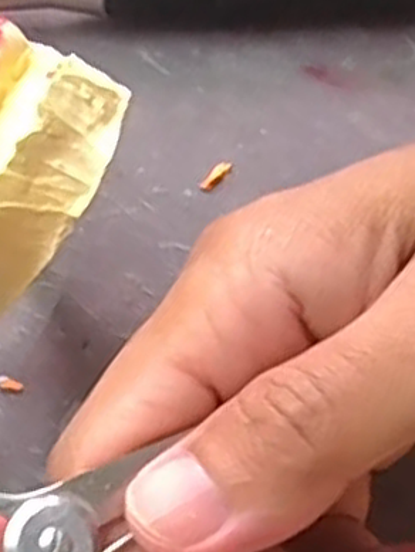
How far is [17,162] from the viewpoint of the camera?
0.508 feet

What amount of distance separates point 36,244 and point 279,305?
4.8cm

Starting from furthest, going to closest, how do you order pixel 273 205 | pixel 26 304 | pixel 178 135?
pixel 178 135 > pixel 26 304 > pixel 273 205

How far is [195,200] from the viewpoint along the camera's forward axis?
242 mm

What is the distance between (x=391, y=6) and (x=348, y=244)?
0.15 metres

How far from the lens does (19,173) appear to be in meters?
0.15

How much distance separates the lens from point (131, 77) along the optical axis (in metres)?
0.27

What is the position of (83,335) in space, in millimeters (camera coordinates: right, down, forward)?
(-30, 14, 219)

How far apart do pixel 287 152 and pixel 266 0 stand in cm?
4.6

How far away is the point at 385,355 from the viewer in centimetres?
12.6

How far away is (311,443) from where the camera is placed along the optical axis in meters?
0.12

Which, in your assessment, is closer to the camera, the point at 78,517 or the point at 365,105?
the point at 78,517

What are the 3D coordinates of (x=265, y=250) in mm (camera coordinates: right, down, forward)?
(9, -4, 142)

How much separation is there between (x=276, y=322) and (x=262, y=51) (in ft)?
0.48

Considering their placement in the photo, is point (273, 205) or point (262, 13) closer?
point (273, 205)

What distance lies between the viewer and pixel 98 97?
0.17 meters

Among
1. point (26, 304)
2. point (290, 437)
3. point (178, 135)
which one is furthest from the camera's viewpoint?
point (178, 135)

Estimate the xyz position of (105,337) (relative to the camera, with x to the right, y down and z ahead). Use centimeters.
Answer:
(-2.4, 1.5, 21.9)

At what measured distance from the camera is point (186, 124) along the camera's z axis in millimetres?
257

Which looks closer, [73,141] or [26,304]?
[73,141]

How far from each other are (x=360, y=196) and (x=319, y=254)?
1.1 cm

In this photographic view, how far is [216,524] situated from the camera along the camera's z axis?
126mm
